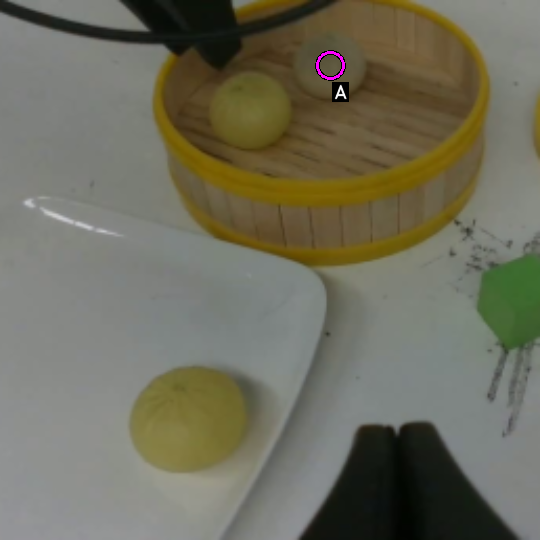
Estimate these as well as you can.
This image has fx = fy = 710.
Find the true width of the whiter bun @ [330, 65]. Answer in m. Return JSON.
{"estimate_m": 0.052}
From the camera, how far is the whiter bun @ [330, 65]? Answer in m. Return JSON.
{"estimate_m": 0.500}
